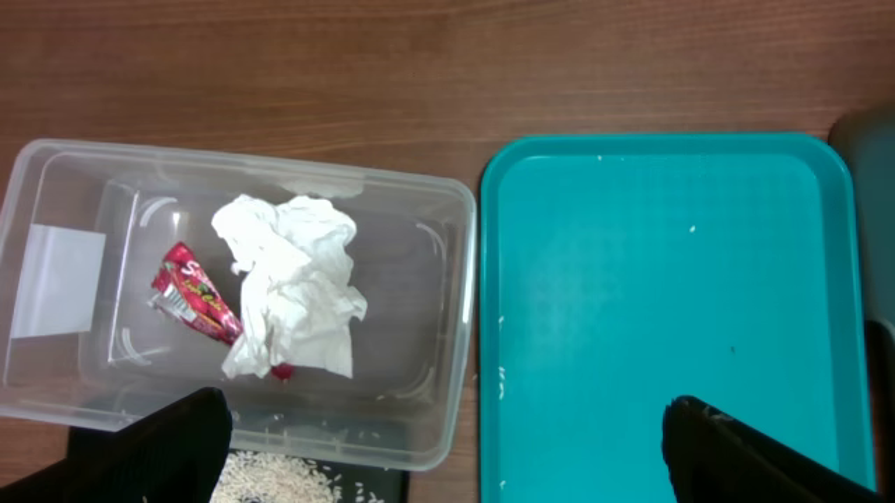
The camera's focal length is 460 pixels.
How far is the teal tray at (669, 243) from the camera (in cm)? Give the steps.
Real size ≈ 30.3 cm
Edge pixels: (481, 320), (860, 316)
Size in the image = sqrt((860 - 481)^2 + (320 - 316)^2) = 379 px
Distance from the camera = focal length * real size / size in the image = 460 * 30.3 / 379 = 36.8 cm
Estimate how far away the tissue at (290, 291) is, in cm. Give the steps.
Real size ≈ 12.7 cm
Edge pixels: (284, 204), (296, 366)
Size in the image = sqrt((296 - 284)^2 + (366 - 204)^2) = 162 px
Distance from the camera = focal length * real size / size in the image = 460 * 12.7 / 162 = 36.1 cm
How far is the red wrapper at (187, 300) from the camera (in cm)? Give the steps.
Real size ≈ 7.2 cm
Edge pixels: (162, 264), (214, 338)
Size in the image = sqrt((214 - 162)^2 + (338 - 264)^2) = 90 px
Distance from the camera = focal length * real size / size in the image = 460 * 7.2 / 90 = 36.8 cm
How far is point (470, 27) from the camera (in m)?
0.413
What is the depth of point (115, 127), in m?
0.418
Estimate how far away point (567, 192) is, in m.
0.392
